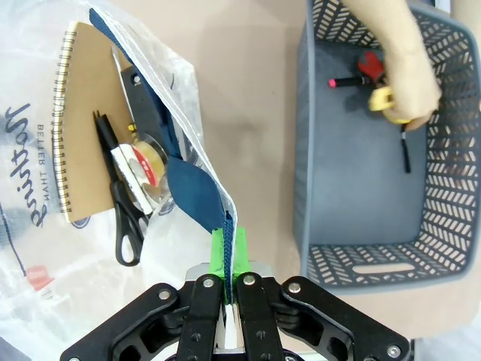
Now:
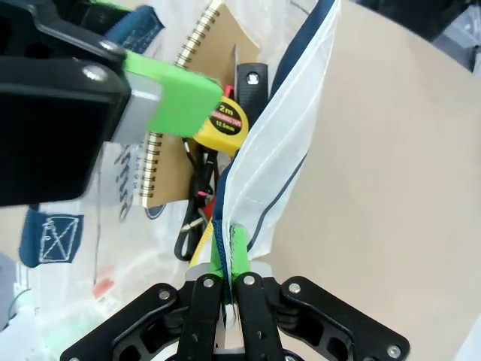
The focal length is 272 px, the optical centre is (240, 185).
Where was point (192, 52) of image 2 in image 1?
[65, 75]
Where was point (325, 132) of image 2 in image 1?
[238, 105]
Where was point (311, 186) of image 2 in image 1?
[238, 162]
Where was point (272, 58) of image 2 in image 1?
[170, 51]
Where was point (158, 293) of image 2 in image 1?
on the gripper
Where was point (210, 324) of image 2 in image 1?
on the gripper
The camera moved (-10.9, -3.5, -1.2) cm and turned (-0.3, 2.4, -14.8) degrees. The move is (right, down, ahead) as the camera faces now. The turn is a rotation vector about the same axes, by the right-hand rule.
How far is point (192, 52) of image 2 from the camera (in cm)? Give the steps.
Match in image 1: (65, 75)
Lens distortion: too large to triangulate
Depth ≈ 21.8 cm
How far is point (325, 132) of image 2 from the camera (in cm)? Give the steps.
Match in image 1: (238, 105)
Lens distortion: small
Corrected for the turn = (238, 105) rotated by (0.3, -2.4, 14.8) degrees = (247, 104)
Shift in x = 247 - 325 = -78 px
Pixels from centre = 247 - 240 = 7 px
Depth = (focal length × move right - pixels from centre × move ahead) / shift = (272 × (-10.9) - 7 × (-1.2)) / (-78) = (-2964.8 - (-8.4)) / (-78) = -2956.4 / (-78) = 37.9 cm
